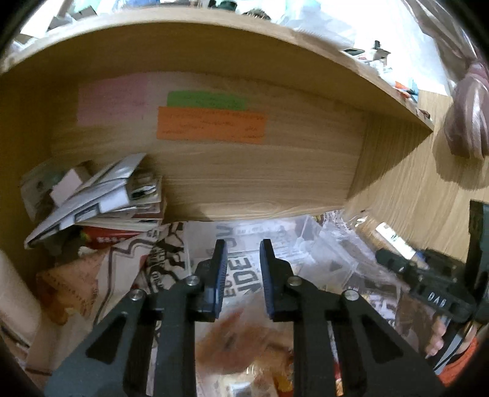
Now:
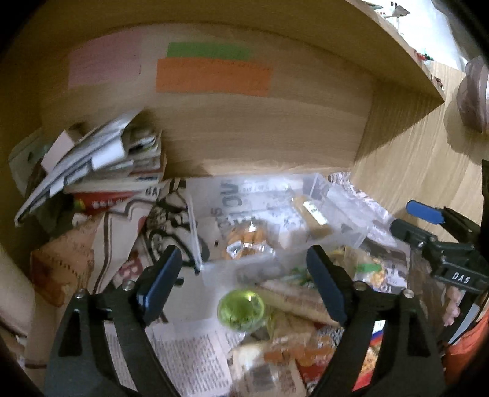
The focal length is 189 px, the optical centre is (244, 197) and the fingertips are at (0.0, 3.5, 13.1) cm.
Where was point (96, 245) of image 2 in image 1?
[100, 276]
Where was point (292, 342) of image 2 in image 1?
[271, 371]
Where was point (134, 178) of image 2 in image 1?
[137, 220]
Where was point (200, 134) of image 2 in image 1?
[198, 179]
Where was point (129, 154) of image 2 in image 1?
[132, 199]
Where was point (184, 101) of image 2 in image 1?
[183, 148]
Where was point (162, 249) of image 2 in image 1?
[160, 285]
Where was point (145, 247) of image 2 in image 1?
[145, 281]
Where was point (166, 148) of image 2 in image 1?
[166, 191]
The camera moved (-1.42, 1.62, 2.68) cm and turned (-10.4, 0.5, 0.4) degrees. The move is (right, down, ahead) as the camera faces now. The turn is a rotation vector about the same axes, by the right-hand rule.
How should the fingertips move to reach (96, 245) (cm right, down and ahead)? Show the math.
Same point in image 1: (100, 276)
Lens distortion: too large to triangulate
Depth ~ 19.2 cm
Right of the camera ~ -20.1 cm
Down from the camera ~ 6.5 cm
From the fingertips = (right, down, depth) - fingertips = (-20.1, 6.5, 19.2) - (0.0, 3.5, 13.1) = (-20.1, 3.0, 6.1) cm
Would closing now pinch that exact spot? no
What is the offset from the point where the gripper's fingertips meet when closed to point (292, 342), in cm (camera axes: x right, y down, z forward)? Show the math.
Same point in image 1: (271, 371)
Lens distortion: too large to triangulate
Depth ~ 11.1 cm
Right of the camera ~ 3.8 cm
Down from the camera ~ 11.3 cm
From the fingertips = (right, down, depth) - fingertips = (3.8, 11.3, 11.1) - (0.0, 3.5, 13.1) = (3.8, 7.8, -2.0) cm
Would closing now pinch that exact spot? no
